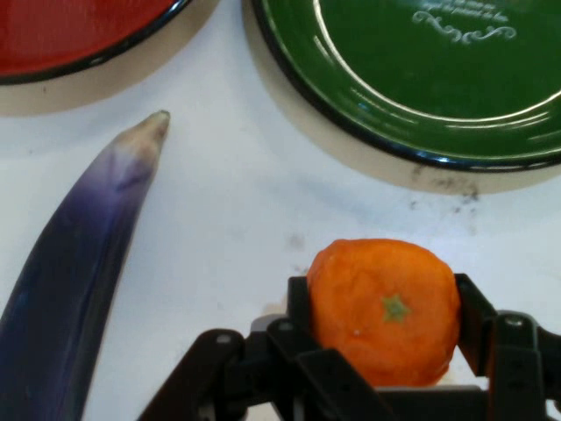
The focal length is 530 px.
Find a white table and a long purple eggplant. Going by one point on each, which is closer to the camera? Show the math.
White table: pixel (237, 218), depth: about 27.5 cm
Long purple eggplant: pixel (66, 272), depth: about 23.7 cm
Depths: 23.7 < 27.5
Closer: long purple eggplant
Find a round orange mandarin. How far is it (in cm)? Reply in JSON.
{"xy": [384, 309], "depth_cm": 15.5}
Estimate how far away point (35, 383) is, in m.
0.22
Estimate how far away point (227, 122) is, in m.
0.28
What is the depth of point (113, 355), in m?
0.27
